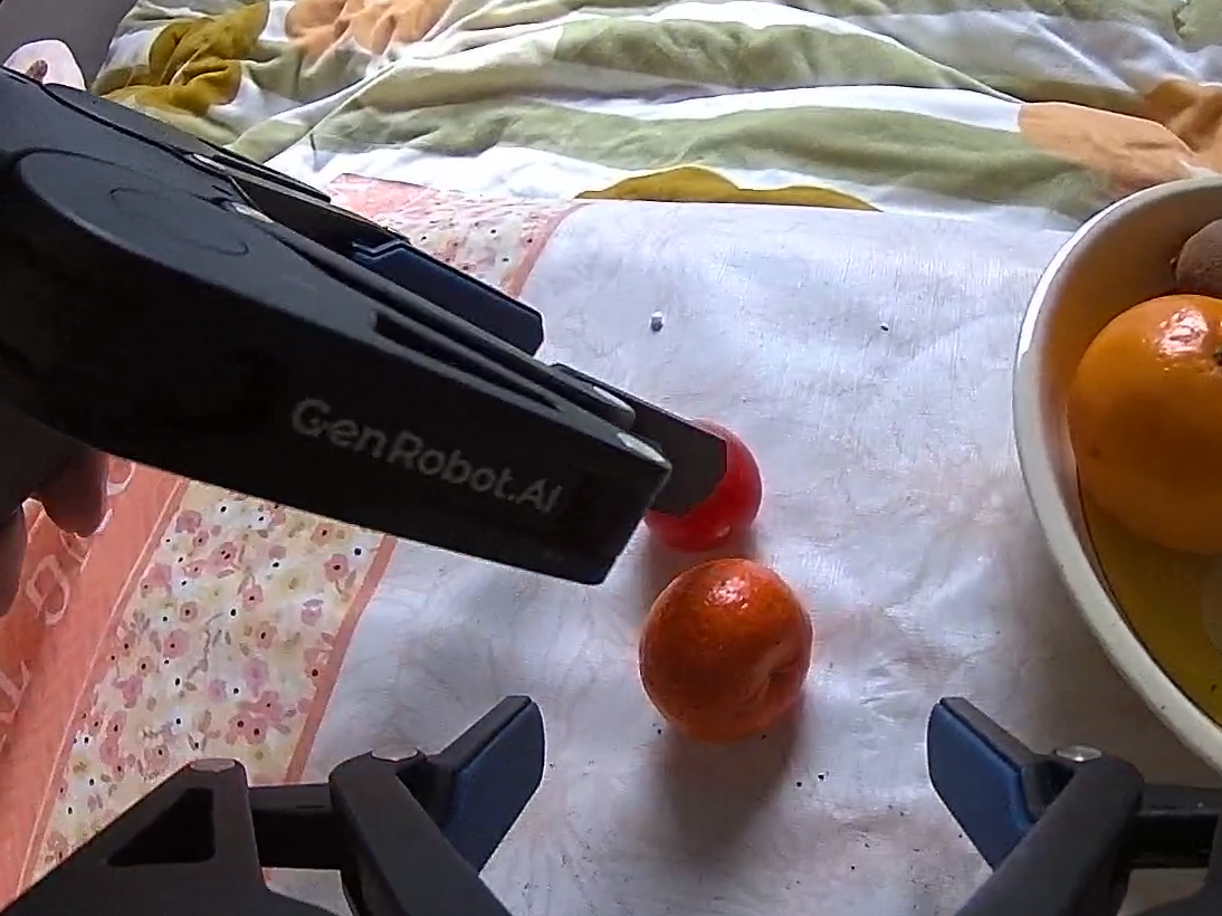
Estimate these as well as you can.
For the pink floral cloth strip at (x=160, y=611) versus the small mandarin at (x=726, y=650), closer to the camera is the small mandarin.
The span of the small mandarin at (x=726, y=650) from edge to edge is 3.7 cm.
The pink floral cloth strip at (x=160, y=611) and the small mandarin at (x=726, y=650) are 20.6 cm apart.
